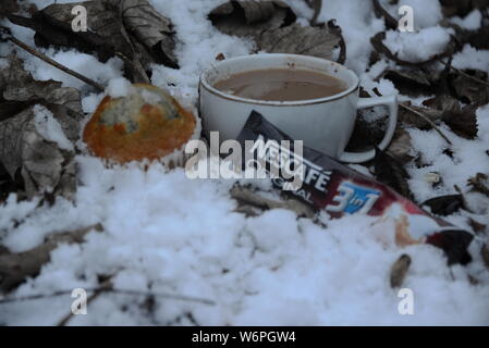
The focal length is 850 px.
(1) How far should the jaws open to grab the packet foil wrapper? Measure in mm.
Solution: roughly 27 mm
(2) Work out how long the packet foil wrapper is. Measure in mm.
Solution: 141 mm.
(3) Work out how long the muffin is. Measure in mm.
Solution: Probably 63 mm.
